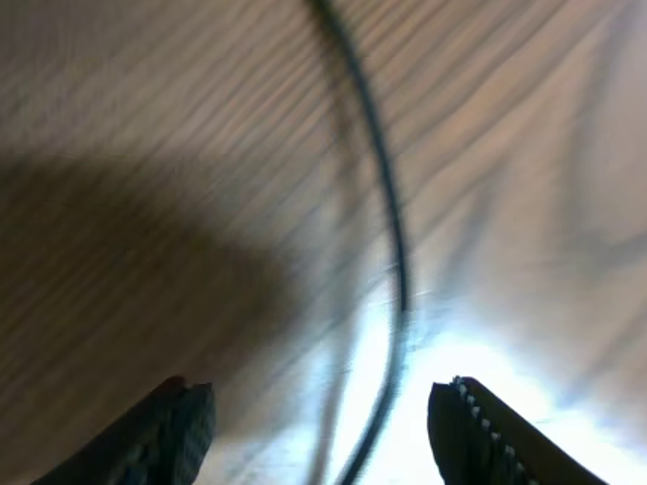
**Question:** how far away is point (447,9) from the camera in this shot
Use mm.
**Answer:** 145 millimeters

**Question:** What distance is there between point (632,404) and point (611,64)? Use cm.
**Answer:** 11.3 centimeters

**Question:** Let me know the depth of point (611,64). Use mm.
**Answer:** 159 millimeters

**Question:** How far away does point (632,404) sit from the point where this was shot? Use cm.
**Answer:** 16.1 centimeters

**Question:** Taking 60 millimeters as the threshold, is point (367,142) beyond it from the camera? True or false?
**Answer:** true

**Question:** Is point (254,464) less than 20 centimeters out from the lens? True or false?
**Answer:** true

